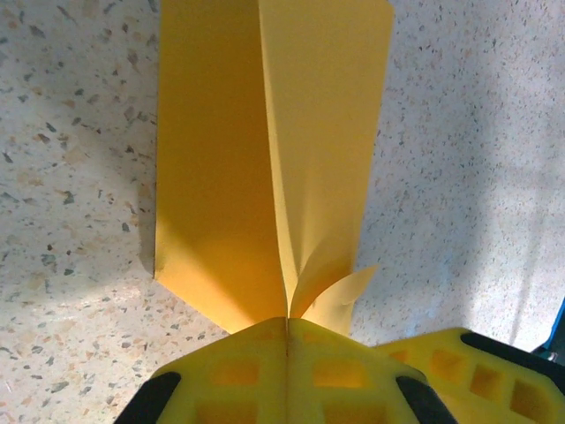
the paper sheet located at [221, 159] depth value: 11.0 cm
the surface at [493, 18] camera distance: 18.1 cm
the speckled desk located at [71, 132] z-depth: 8.7 cm
depth at the surface at [477, 176]: 22.2 cm
the surface at [206, 205] distance to camera: 11.2 cm
foreground pick, the surface at [392, 284] vs the surface at [215, 124]: The surface at [215, 124]
distance camera to the surface at [491, 36]: 18.5 cm
